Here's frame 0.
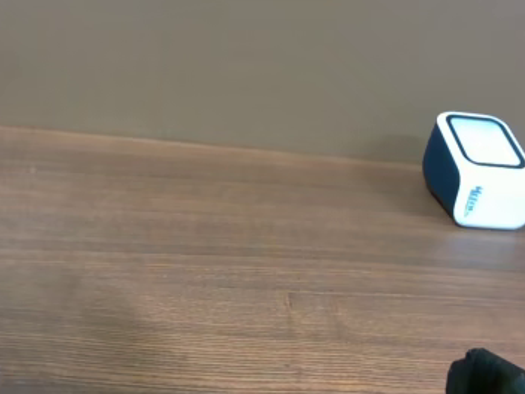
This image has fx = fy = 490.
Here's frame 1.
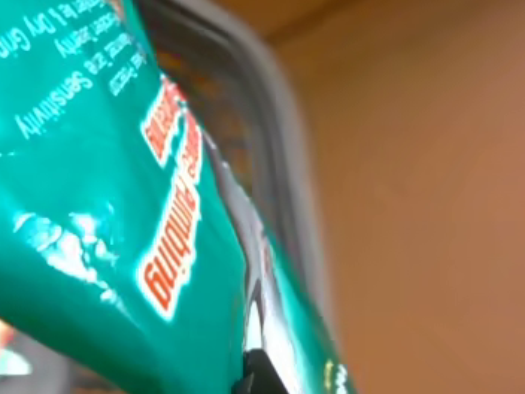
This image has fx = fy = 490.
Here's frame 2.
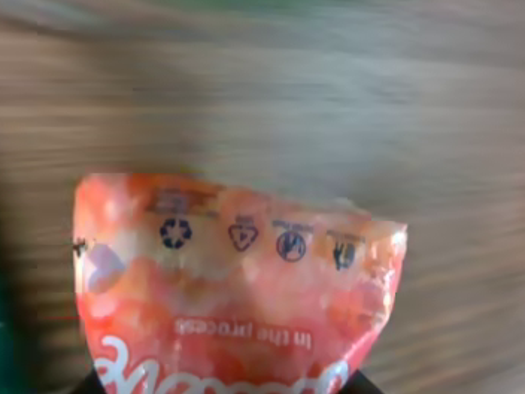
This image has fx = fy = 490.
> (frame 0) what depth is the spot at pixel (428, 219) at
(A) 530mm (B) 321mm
A
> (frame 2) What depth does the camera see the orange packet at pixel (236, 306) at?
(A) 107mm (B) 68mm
B
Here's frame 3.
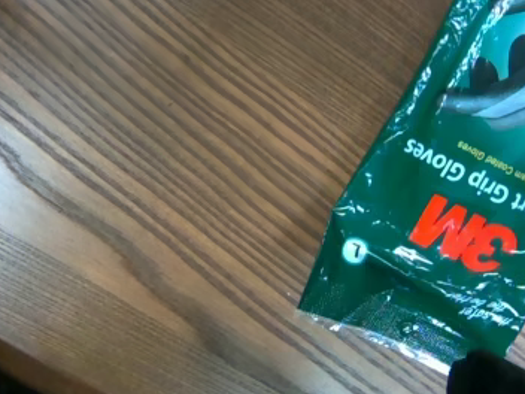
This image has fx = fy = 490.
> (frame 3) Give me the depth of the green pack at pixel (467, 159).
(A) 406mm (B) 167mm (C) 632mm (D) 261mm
D
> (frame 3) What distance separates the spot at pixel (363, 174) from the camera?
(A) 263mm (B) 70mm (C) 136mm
A
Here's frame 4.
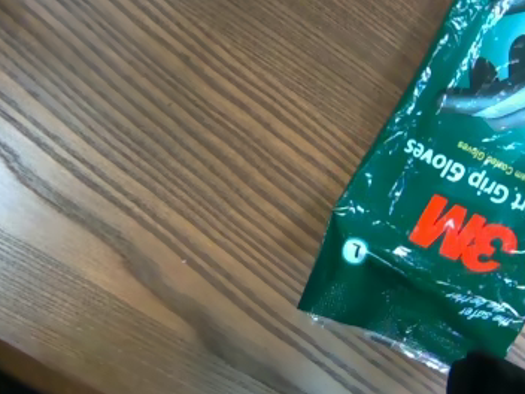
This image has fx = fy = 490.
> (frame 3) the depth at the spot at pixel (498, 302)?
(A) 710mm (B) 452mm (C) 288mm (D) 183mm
C
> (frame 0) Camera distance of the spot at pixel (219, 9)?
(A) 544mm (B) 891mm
A
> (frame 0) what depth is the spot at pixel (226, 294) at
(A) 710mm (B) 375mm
B
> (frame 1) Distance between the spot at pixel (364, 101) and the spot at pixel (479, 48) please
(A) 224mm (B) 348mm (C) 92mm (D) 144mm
D
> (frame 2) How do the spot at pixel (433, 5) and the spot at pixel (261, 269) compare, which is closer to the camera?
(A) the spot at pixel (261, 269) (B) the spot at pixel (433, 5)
A
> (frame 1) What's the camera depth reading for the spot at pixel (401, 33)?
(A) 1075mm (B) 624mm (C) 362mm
B
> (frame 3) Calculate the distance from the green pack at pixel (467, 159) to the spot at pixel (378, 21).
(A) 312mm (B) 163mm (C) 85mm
C
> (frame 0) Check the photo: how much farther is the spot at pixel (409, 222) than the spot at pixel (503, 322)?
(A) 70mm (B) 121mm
B
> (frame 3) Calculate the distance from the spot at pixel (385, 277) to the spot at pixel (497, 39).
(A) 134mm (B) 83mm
A
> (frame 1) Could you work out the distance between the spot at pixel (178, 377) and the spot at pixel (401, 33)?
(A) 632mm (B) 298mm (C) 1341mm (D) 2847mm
A
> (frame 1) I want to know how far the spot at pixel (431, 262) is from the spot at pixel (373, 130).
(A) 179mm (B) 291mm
A
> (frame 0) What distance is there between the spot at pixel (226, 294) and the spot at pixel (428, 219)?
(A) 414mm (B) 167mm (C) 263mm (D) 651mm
C
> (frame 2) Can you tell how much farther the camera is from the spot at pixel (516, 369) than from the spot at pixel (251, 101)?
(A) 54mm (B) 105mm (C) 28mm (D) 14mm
B
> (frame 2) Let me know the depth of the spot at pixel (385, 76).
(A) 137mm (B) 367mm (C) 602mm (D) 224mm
A
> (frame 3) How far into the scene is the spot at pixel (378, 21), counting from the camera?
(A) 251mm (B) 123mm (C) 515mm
A
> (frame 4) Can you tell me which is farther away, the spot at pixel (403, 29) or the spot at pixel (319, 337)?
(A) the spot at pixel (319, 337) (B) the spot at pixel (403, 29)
A
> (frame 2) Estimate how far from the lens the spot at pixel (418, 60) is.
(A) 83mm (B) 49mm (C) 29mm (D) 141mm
D
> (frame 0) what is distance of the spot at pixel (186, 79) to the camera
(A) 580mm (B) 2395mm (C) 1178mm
A
